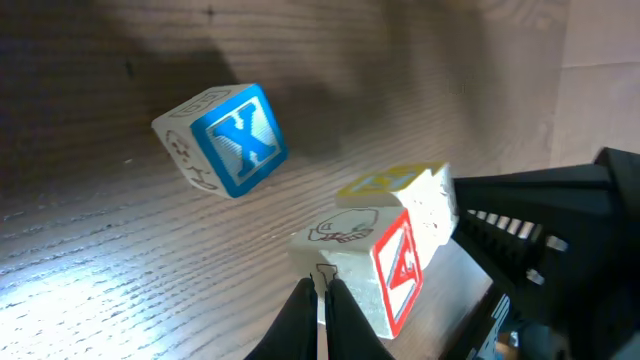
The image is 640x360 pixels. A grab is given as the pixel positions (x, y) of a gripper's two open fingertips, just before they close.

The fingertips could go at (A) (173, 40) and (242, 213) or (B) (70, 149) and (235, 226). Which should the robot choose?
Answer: A

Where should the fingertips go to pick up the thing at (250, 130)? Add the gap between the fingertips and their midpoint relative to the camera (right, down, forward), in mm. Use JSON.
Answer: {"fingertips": [[171, 48], [242, 208]], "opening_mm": 67, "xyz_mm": [-43, -16, 125]}

